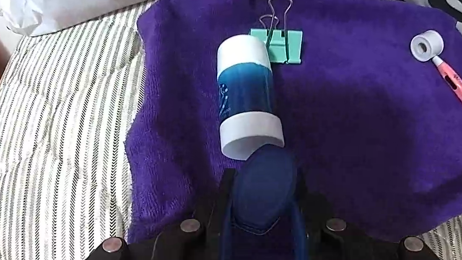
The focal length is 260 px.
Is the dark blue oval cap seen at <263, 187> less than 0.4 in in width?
No.

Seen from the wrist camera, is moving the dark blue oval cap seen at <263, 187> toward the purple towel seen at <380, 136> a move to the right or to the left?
Right.

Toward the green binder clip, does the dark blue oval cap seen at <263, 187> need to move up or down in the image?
Up.

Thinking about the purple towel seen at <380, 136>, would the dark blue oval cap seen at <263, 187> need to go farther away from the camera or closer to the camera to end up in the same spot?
Farther.

